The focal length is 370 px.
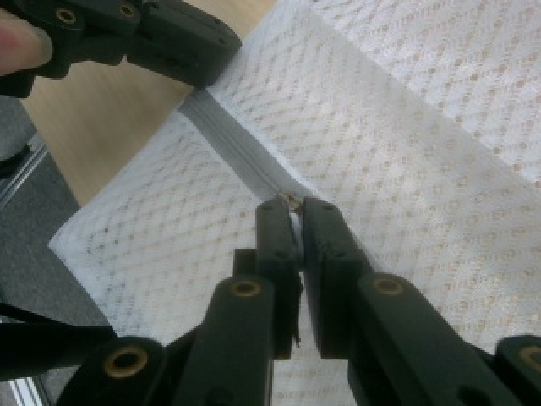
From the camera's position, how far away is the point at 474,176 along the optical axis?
0.123 meters

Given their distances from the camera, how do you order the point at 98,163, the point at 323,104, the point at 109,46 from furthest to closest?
the point at 98,163 > the point at 323,104 > the point at 109,46

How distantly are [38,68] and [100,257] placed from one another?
0.270 ft

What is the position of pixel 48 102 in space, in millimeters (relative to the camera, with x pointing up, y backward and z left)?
(57, -202, 125)

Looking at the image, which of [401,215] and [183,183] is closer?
[401,215]

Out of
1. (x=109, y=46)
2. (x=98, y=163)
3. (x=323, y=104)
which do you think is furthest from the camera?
(x=98, y=163)

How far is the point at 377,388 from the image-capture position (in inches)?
2.41

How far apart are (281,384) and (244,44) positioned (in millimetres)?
139

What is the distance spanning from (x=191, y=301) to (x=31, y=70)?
9.9cm

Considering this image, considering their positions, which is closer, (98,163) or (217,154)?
(217,154)

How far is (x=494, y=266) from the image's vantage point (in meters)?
0.118

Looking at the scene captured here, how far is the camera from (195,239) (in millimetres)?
152

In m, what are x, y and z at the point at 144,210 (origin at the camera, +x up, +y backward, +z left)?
(-0.003, -0.161, 0.056)

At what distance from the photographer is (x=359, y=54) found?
0.143m

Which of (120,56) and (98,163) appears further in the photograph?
(98,163)

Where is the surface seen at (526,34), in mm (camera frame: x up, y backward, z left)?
(56, -123, -84)

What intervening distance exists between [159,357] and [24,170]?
4.059 feet

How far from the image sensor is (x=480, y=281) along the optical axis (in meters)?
0.118

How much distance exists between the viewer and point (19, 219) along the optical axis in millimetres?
1058

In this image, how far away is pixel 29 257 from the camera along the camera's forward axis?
1.021 m

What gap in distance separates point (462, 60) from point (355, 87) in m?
0.037

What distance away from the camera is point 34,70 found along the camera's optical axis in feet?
0.361

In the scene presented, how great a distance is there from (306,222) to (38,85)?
0.199 meters
